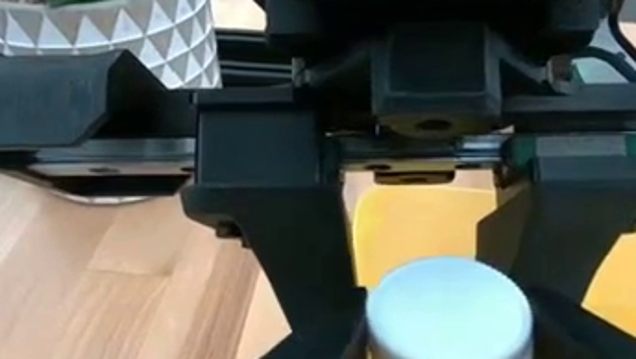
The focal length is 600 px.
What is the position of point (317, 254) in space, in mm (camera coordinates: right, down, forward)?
(0, 14, 114)

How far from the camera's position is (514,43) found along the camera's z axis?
104 millimetres

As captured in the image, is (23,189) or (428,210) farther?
(23,189)

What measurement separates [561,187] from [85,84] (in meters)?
0.086

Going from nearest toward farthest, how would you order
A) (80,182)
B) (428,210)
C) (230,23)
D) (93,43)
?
(80,182), (428,210), (93,43), (230,23)

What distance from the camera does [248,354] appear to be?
0.949ft

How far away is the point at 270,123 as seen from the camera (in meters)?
0.114

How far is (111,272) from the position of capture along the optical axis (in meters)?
0.335

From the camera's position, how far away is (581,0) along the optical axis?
0.096 meters

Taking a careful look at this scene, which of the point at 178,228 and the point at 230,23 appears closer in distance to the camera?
the point at 178,228

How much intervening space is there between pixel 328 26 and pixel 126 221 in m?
0.293

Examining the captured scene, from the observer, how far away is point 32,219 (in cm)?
37.0

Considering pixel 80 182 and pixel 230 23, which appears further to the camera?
pixel 230 23

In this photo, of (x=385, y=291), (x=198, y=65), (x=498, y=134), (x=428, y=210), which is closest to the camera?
(x=385, y=291)

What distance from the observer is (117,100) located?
115 mm

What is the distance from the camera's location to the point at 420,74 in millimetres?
96

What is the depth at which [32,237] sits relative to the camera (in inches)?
14.08

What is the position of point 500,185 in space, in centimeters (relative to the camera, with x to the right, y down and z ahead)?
(4.2, 0.1, 13.3)

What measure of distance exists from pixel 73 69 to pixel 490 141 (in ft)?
0.267

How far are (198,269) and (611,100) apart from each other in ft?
0.850

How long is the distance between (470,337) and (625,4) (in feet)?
9.635

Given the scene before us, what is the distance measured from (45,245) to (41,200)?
4.1 centimetres

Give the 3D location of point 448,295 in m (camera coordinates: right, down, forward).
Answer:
(0.021, 0.019, 0.094)
